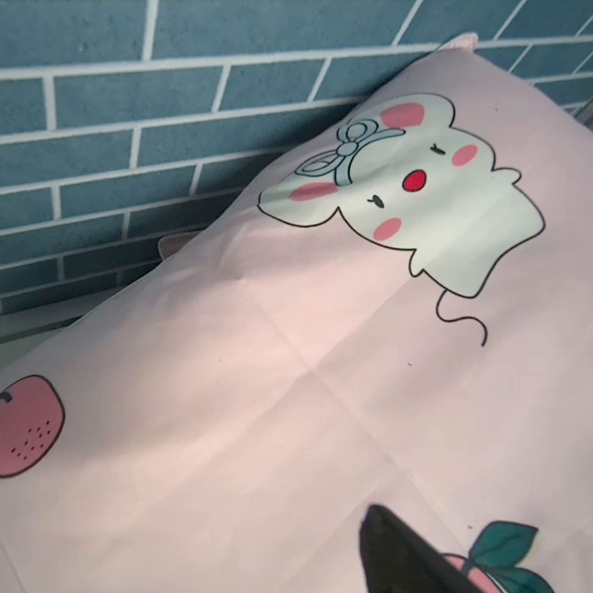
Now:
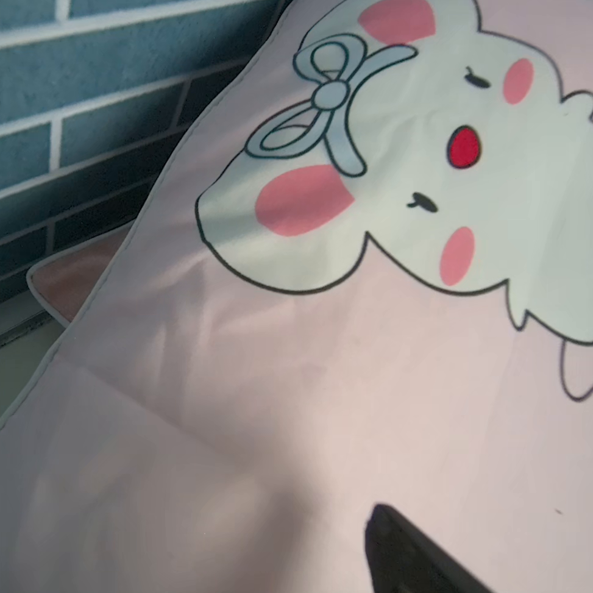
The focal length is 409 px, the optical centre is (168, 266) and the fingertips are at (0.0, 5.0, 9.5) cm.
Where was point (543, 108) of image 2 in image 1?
[477, 171]
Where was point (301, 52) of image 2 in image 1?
[343, 127]
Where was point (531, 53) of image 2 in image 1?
[479, 142]
